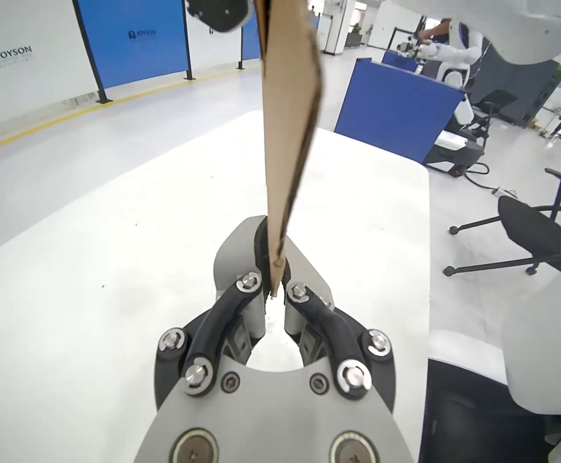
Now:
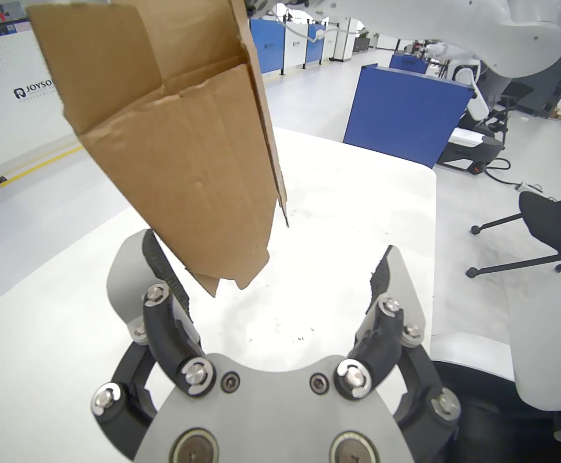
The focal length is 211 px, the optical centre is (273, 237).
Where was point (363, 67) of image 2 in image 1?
[357, 60]
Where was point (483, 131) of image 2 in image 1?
[466, 136]
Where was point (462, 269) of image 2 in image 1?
[439, 268]
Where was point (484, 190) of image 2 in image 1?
[462, 193]
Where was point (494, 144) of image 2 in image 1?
[476, 149]
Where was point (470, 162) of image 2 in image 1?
[451, 165]
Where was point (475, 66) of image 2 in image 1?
[464, 71]
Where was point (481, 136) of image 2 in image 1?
[464, 140]
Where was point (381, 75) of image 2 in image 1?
[376, 69]
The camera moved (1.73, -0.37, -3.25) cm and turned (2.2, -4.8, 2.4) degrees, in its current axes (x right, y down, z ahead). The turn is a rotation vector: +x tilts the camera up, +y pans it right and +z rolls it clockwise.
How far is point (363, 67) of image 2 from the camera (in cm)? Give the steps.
In image 1: (357, 60)
Lens distortion: too large to triangulate
Depth ≈ 119.1 cm
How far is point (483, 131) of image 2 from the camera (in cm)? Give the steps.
In image 1: (466, 136)
Lens distortion: too large to triangulate
Depth ≈ 192.8 cm
